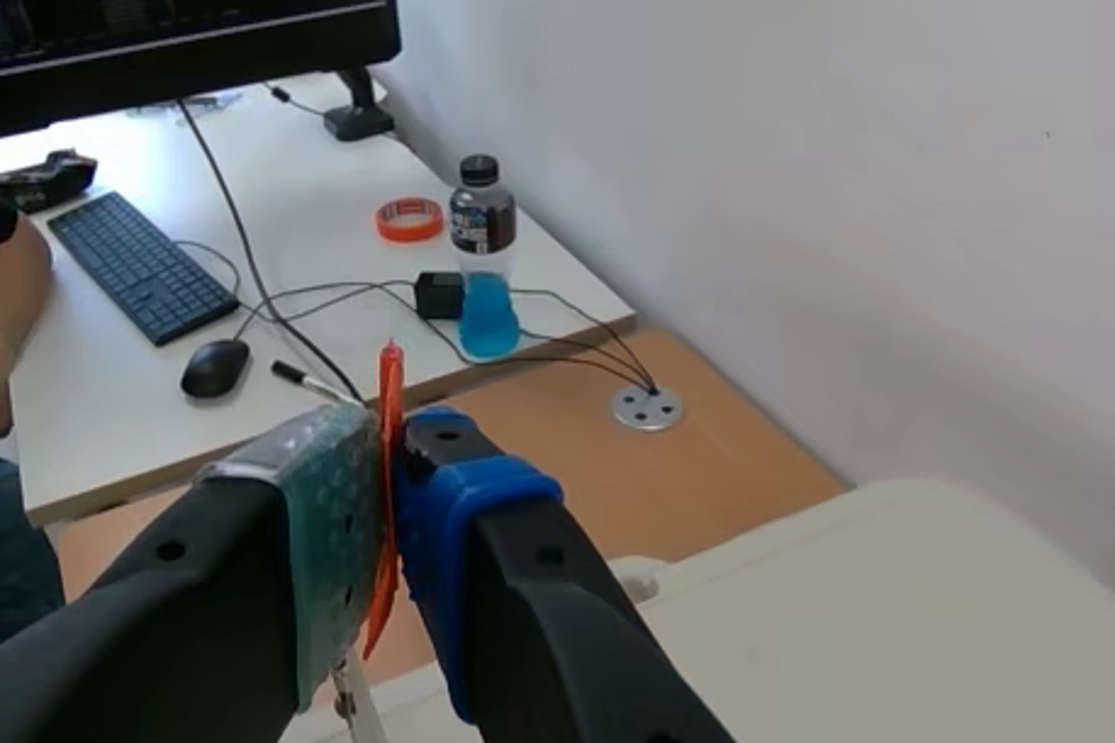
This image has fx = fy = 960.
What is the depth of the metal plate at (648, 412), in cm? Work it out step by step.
Physical size ≈ 7.4 cm
Opposite edges: (611, 406), (682, 412)
Apparent size = √((682 − 611)² + (412 − 406)²) = 71 px
Distance = focal length × physical size ÷ apparent size = 960 × 7.4 ÷ 71 = 100.1 cm
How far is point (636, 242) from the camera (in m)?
1.124
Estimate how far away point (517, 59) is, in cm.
124.3
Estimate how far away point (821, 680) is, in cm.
49.6
